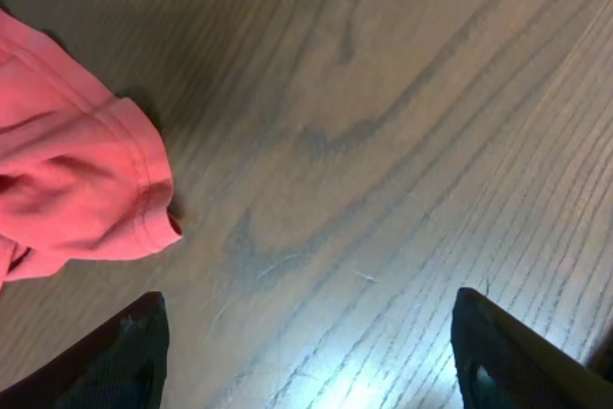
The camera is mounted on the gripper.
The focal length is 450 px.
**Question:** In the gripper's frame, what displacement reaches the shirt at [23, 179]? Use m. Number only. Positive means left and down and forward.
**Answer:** +0.144, +0.029, +0.127

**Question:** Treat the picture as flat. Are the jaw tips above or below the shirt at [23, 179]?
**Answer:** below

